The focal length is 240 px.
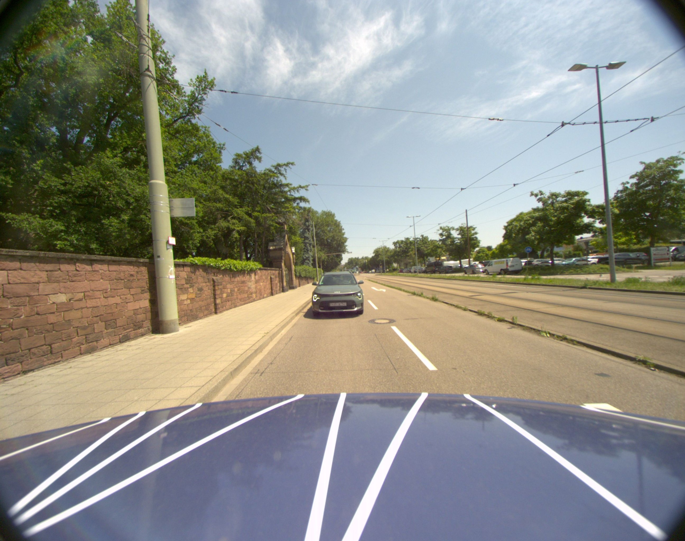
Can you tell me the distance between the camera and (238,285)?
1158 cm

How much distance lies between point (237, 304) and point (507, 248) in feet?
210

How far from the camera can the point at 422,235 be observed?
215 feet

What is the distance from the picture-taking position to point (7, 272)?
145 inches

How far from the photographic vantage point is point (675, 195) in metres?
21.2

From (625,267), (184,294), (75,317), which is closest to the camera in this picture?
(75,317)

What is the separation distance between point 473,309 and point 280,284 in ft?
46.0

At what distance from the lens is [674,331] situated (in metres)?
5.12

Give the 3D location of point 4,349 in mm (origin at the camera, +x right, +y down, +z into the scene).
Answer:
(-5029, 1128, 3560)

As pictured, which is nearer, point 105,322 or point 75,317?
point 75,317

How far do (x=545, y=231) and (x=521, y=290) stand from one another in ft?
64.1

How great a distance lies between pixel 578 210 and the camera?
21.7 m

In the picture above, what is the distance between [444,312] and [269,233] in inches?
679

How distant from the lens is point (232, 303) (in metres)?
10.7

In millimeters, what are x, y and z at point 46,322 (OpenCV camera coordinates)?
(-5054, 841, 4092)

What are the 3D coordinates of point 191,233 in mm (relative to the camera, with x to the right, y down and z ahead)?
(-8532, -2229, 13456)

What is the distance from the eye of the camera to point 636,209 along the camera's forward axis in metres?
21.9

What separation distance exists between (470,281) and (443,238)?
2966 centimetres

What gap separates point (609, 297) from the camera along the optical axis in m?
9.47

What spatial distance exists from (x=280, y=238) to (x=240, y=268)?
1006 centimetres

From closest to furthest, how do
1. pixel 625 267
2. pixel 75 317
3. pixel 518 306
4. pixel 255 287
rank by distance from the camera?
pixel 75 317 < pixel 518 306 < pixel 255 287 < pixel 625 267

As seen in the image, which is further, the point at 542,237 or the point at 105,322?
the point at 542,237
